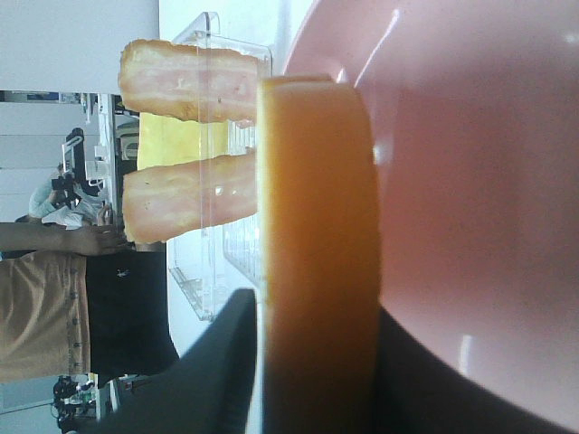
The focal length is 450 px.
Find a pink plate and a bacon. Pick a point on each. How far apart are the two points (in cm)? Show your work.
Pink plate: pixel (467, 85), depth ≈ 14.5 cm
Bacon: pixel (182, 81), depth ≈ 26.8 cm
Gap in the image plane ≈ 12.5 cm
Depth gap = 26.8 - 14.5 = 12.3 cm
Distance = sqrt(gap in the image plane^2 + depth gap^2) = sqrt(12.5^2 + 12.3^2) = 17.5 cm
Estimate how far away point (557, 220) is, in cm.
12.0
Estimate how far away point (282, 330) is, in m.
0.07
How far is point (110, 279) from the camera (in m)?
1.28
